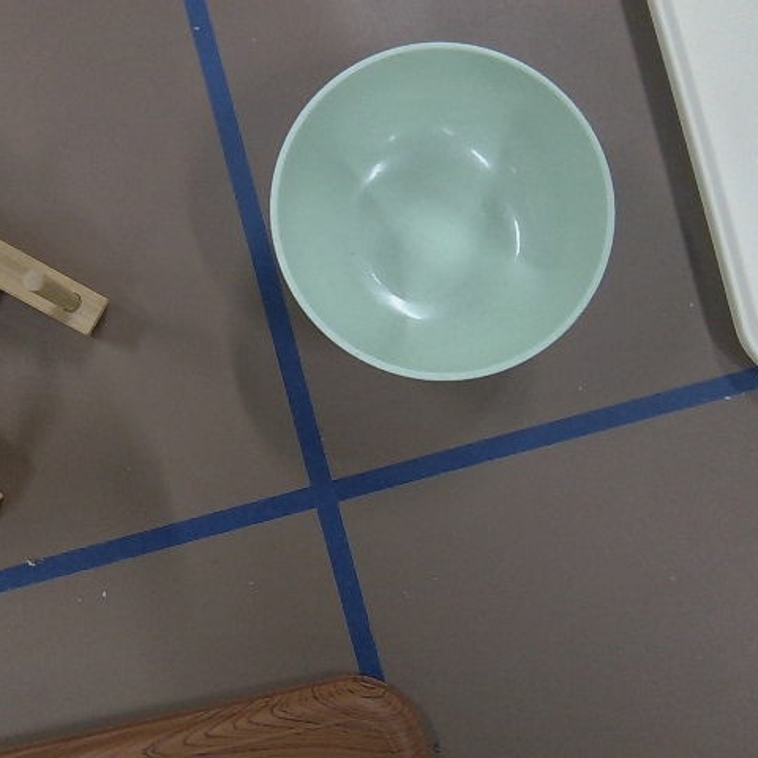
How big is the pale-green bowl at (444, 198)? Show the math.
True size ≈ 13.4 cm
Opposite edges: (321, 90), (563, 333)
Apparent size = √((563 - 321)² + (333 - 90)²) = 343 px
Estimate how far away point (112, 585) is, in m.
0.334
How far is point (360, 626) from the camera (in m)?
0.332
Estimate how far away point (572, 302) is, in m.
0.286
